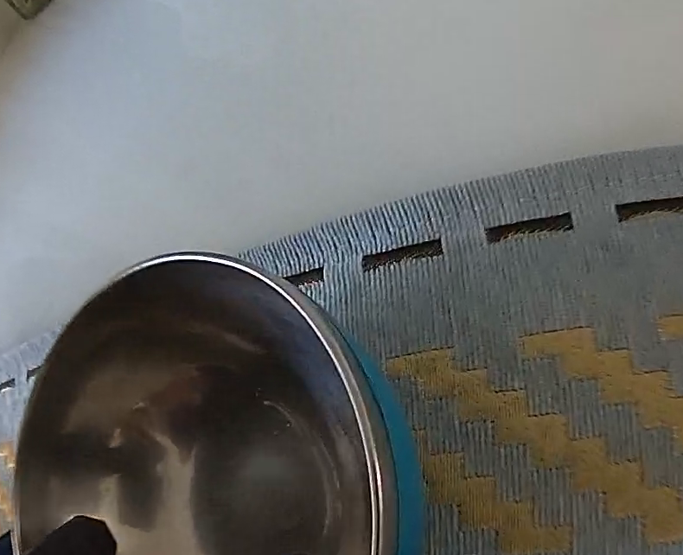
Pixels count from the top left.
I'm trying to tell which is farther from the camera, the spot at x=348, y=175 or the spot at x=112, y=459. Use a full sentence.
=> Comparing the spot at x=348, y=175 with the spot at x=112, y=459, the object at greater depth is the spot at x=348, y=175.
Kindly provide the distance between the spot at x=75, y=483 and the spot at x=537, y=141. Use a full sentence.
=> In the real scene, the spot at x=75, y=483 and the spot at x=537, y=141 are separated by 183 mm, point to point.
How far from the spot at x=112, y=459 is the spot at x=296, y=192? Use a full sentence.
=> The spot at x=112, y=459 lies at a distance from the spot at x=296, y=192 of about 119 mm.
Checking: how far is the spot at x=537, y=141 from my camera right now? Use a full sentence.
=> The depth at the spot at x=537, y=141 is 177 mm.
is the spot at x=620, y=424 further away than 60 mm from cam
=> Yes.
